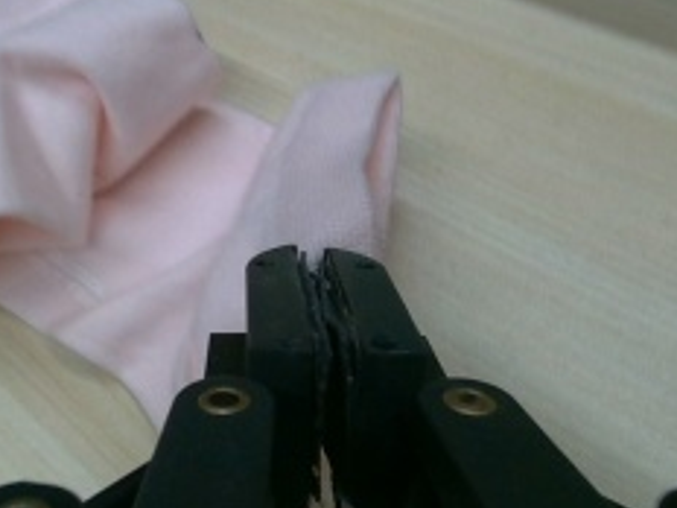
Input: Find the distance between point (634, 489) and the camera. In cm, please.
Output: Around 13.1 centimetres.
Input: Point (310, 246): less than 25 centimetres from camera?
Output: Yes.
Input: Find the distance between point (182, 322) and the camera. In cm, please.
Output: Around 13.9 centimetres.
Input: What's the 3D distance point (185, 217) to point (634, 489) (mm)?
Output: Around 116 millimetres.
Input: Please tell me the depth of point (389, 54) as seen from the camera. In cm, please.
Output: Around 18.3 centimetres.
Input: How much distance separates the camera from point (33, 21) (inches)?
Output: Around 5.5 inches.
